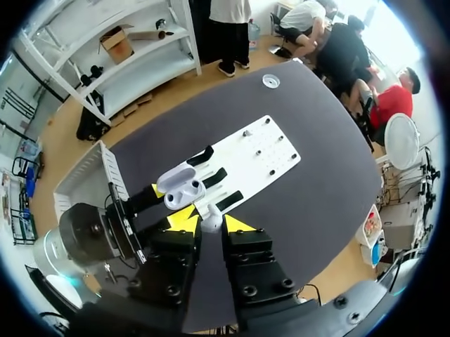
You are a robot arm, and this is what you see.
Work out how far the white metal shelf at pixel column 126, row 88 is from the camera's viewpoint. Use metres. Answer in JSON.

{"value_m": 1.246}

